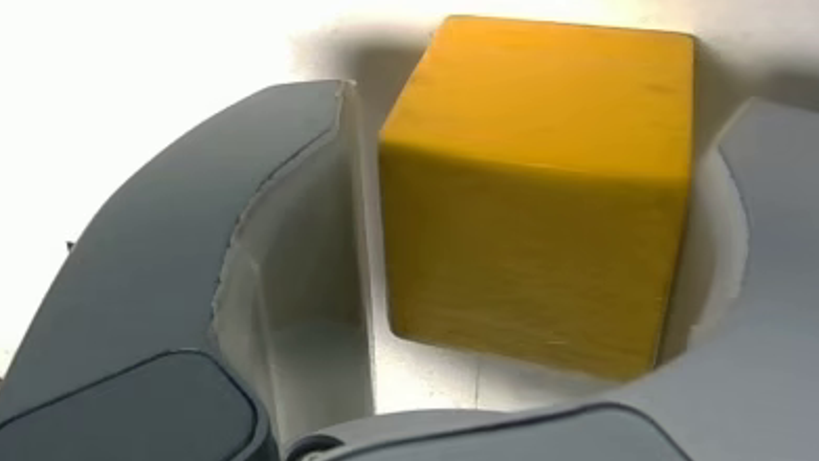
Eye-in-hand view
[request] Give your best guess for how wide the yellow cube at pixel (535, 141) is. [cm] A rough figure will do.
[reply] 4 centimetres.
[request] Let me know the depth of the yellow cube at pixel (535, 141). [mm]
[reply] 106 millimetres.
